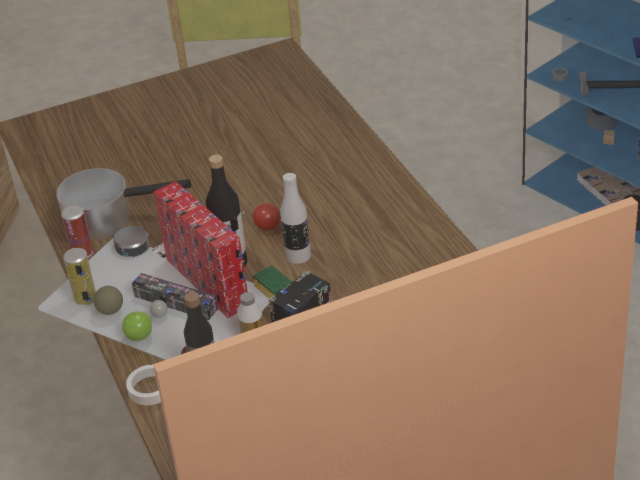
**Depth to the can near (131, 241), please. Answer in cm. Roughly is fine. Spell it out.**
Three hundred twenty-four centimetres.

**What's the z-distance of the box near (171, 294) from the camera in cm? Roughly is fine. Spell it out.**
Three hundred seven centimetres.

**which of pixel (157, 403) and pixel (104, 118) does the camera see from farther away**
Pixel (104, 118).

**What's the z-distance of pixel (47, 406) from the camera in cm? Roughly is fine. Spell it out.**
Four hundred four centimetres.

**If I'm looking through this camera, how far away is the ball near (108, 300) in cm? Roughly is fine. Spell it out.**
Three hundred five centimetres.

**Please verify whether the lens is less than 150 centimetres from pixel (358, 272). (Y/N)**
N.

